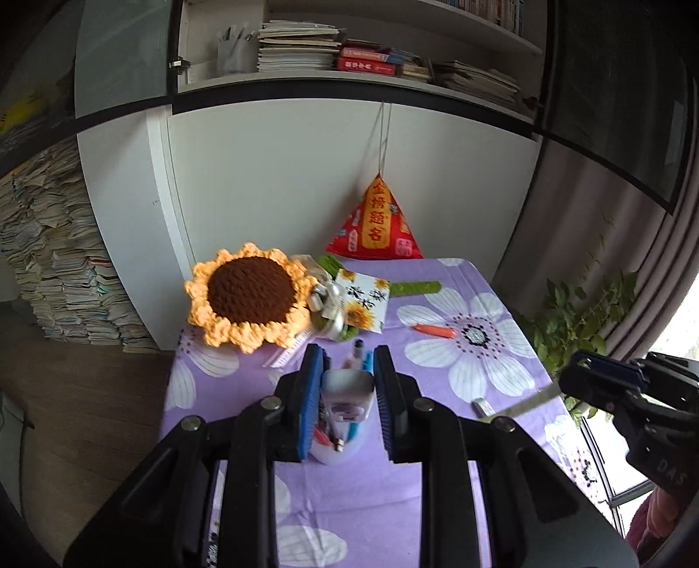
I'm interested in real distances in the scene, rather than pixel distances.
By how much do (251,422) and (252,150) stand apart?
604mm

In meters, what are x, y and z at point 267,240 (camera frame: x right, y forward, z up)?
(-0.224, 0.687, 0.121)

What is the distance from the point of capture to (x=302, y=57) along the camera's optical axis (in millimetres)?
445

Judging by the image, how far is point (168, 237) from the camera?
0.541 m

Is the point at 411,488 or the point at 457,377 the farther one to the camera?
the point at 457,377

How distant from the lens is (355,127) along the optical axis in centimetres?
54.0

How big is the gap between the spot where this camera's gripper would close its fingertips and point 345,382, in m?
0.020

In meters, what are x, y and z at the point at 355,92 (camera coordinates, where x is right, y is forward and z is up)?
(0.010, 0.496, 0.438)

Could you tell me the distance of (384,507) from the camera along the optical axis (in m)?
0.213

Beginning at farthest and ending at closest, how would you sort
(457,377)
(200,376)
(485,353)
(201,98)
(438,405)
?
(201,98)
(485,353)
(457,377)
(200,376)
(438,405)

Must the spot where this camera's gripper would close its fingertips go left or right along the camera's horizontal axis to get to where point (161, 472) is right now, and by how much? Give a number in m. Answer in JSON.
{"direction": "left", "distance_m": 0.050}

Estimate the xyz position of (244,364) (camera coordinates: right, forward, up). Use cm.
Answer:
(-14.8, 34.1, -11.0)

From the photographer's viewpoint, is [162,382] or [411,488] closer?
[411,488]

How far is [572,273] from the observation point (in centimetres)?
63.8

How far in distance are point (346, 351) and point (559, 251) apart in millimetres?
790

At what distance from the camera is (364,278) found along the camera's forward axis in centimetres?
45.0

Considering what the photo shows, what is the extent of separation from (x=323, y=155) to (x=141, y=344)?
39.34 inches

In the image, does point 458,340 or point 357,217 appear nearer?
point 458,340

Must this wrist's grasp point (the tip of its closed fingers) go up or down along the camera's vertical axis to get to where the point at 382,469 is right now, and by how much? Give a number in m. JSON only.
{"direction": "down", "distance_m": 0.173}

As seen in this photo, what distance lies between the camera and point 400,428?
0.073 metres

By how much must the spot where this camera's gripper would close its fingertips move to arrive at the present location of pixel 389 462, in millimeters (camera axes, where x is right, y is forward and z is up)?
(44, 126, -168)

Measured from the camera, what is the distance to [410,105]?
0.532m

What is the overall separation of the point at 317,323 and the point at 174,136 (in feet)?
1.750

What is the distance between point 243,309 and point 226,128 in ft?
1.392

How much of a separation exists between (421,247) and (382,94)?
0.473 meters

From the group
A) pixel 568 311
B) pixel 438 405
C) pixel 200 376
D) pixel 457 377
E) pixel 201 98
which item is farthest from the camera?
pixel 568 311

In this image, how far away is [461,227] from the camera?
2.597ft
